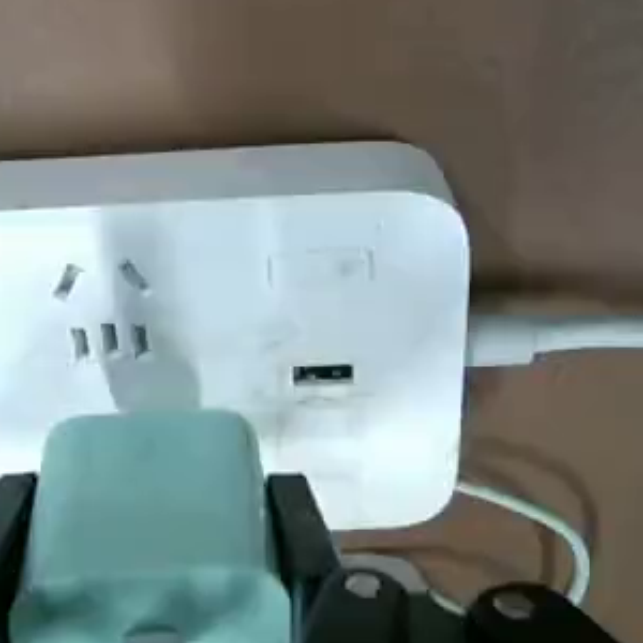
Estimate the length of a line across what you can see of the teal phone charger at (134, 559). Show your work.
True size ≈ 3.8 cm
Opposite edges: (21, 568), (273, 549)
Apparent size = √((273 − 21)² + (568 − 549)²) = 253 px
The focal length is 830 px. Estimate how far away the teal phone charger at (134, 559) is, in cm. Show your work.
Depth = focal length × true size ÷ apparent size = 830 × 3.8 ÷ 253 = 12.5 cm
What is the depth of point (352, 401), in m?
0.18
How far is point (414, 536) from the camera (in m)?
0.23
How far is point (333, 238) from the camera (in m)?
0.16
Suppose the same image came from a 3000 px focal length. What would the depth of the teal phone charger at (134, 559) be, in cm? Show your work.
Depth = focal length × true size ÷ apparent size = 3000 × 3.8 ÷ 253 = 45.1 cm
